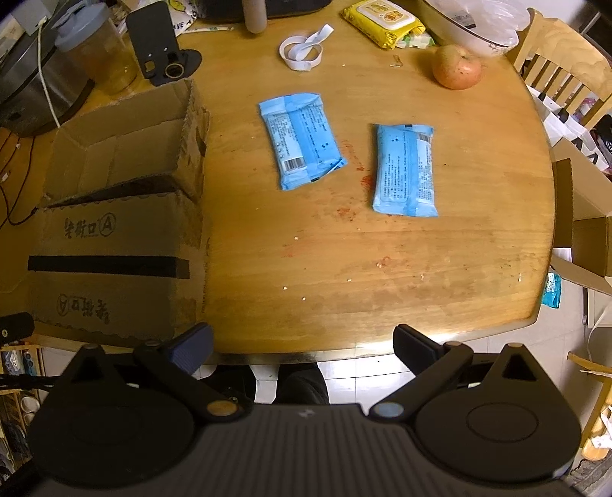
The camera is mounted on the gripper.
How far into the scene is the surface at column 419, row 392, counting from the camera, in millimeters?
61 mm
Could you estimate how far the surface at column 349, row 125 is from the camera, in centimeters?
32.6 cm
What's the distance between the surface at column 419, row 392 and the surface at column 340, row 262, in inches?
9.5 in
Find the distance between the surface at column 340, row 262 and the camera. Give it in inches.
11.8 in
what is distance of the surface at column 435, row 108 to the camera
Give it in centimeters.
33.1 cm
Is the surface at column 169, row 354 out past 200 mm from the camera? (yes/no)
No
